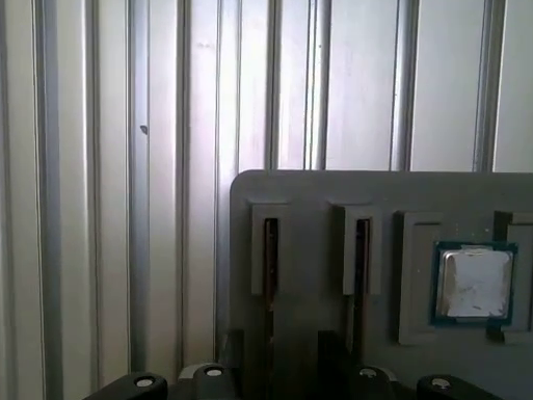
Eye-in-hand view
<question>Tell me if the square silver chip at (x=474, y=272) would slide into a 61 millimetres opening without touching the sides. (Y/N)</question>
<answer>Y</answer>
